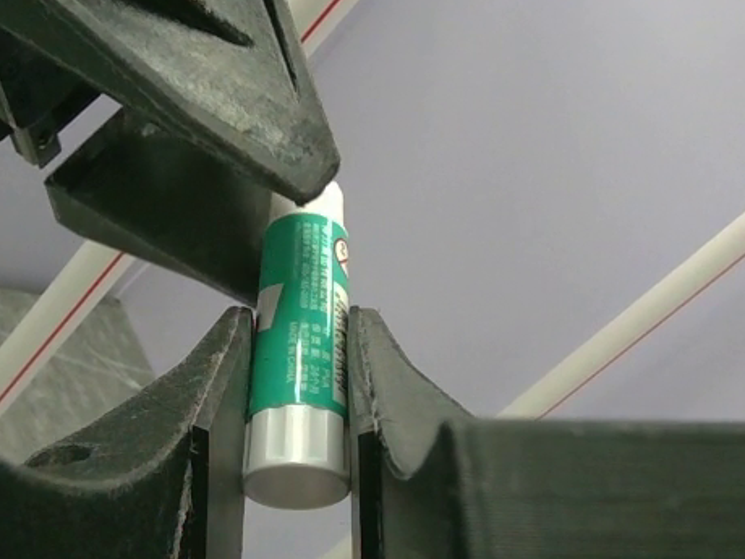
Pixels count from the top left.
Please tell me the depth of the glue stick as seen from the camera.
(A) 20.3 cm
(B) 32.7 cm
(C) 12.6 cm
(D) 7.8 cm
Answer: C
